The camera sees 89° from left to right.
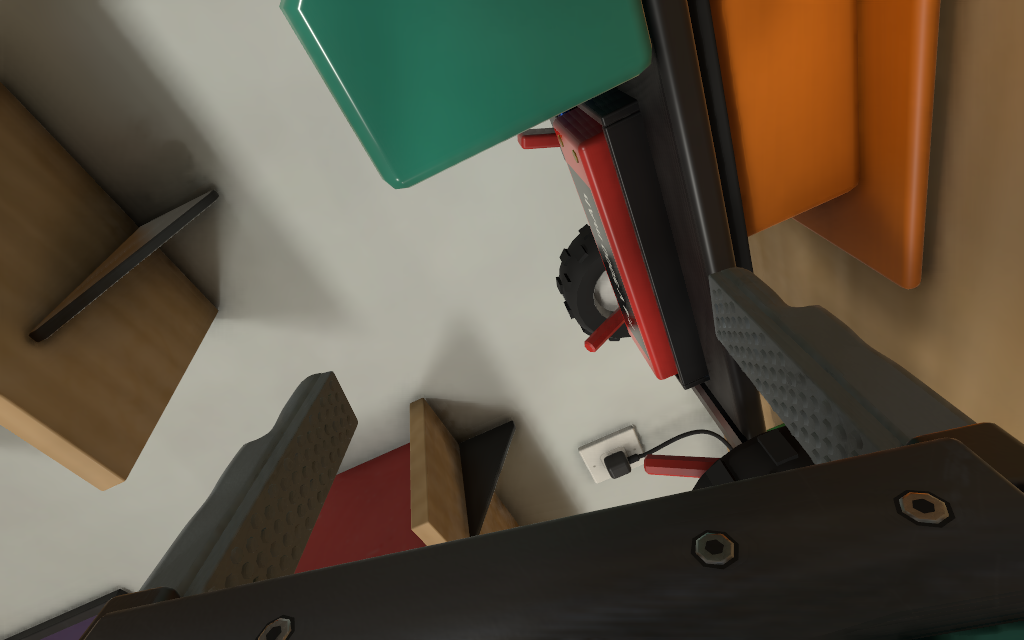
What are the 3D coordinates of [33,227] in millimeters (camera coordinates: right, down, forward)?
(-341, -66, 372)

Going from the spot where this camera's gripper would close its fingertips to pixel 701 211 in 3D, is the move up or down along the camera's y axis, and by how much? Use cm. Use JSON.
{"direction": "up", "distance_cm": 4.7}

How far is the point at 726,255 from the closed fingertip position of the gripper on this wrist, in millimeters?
91

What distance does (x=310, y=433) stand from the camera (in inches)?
5.22

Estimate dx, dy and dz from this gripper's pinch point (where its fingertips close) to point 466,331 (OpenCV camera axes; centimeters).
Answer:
(-5.5, 0.4, 45.0)

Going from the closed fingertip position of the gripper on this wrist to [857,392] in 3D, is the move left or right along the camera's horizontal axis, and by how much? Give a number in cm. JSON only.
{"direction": "right", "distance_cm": 5.4}

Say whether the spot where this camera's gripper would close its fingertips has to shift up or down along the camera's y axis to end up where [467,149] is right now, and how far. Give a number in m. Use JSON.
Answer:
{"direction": "up", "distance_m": 0.059}

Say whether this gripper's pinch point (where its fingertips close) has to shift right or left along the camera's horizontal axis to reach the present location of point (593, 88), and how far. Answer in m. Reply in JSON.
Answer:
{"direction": "right", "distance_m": 0.021}

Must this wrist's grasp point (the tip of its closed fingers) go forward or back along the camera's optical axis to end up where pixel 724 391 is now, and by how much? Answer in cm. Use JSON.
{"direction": "forward", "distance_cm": 9.8}

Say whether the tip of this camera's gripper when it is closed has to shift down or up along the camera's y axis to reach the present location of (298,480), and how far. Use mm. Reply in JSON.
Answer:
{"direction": "down", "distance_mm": 28}

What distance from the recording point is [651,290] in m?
0.24

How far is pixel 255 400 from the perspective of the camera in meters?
0.60

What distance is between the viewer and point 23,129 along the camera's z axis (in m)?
0.40

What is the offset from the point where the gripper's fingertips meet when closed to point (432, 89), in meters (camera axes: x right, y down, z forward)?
(-0.024, -0.072, -0.011)

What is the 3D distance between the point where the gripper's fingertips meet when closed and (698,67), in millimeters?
99

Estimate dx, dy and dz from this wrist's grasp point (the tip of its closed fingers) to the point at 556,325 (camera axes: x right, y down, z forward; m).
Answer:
(0.050, -0.003, 0.467)

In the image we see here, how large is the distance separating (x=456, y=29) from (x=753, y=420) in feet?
0.68

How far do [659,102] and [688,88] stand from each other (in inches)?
0.44

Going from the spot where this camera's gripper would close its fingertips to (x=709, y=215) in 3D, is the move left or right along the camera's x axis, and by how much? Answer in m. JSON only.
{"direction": "right", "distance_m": 0.065}
